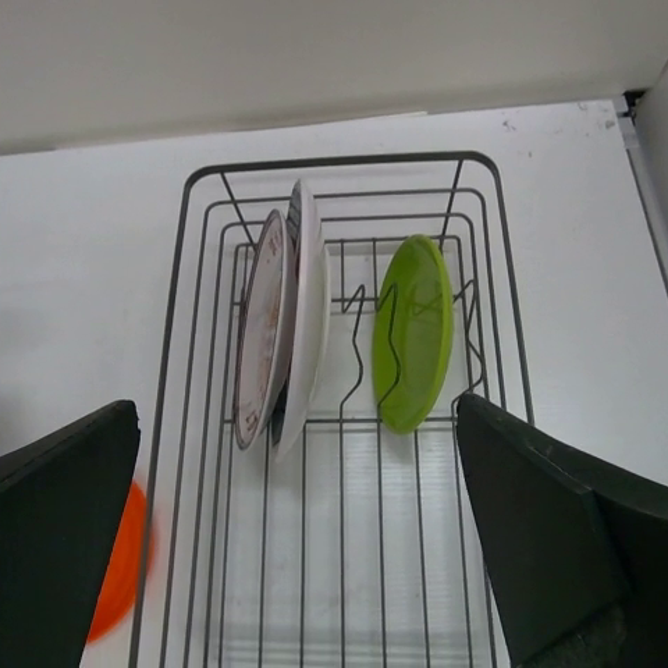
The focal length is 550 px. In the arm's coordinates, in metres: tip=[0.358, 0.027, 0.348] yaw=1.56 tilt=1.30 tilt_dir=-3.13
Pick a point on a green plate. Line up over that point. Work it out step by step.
Green plate: pixel (411, 368)
Going straight down, the gripper lands at: (356, 526)
Error right in the image ≈ 0.048 m
Error up in the image ≈ 0.101 m
Image right, in the arm's axes = (cos(yaw), sin(yaw)) = (cos(1.56), sin(1.56)) = (0.011, 1.000)
Image up, in the arm's axes = (-sin(yaw), cos(yaw)) = (-1.000, 0.011)
Move = error right · image right + error up · image up = 0.048 · (0.011, 1.000) + 0.101 · (-1.000, 0.011) = (-0.100, 0.049) m
Goal = tip + move = (0.358, 0.027) + (-0.100, 0.049) = (0.258, 0.076) m
Distance to move = √((-0.100)² + 0.049²) = 0.111 m
Lined up to begin with (within 0.02 m)? 0.111 ≥ 0.02, so no
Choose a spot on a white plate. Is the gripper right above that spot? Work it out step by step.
White plate: pixel (315, 291)
Going straight down, the gripper lands at: (356, 526)
Error right in the image ≈ -0.009 m
Error up in the image ≈ 0.110 m
Image right, in the arm's axes = (cos(yaw), sin(yaw)) = (cos(1.56), sin(1.56)) = (0.011, 1.000)
Image up, in the arm's axes = (-sin(yaw), cos(yaw)) = (-1.000, 0.011)
Move = error right · image right + error up · image up = -0.009 · (0.011, 1.000) + 0.110 · (-1.000, 0.011) = (-0.110, -0.008) m
Goal = tip + move = (0.358, 0.027) + (-0.110, -0.008) = (0.248, 0.019) m
Distance to move = √((-0.110)² + (-0.008)²) = 0.110 m
Lined up (within 0.02 m)? 0.110 ≥ 0.02, so no
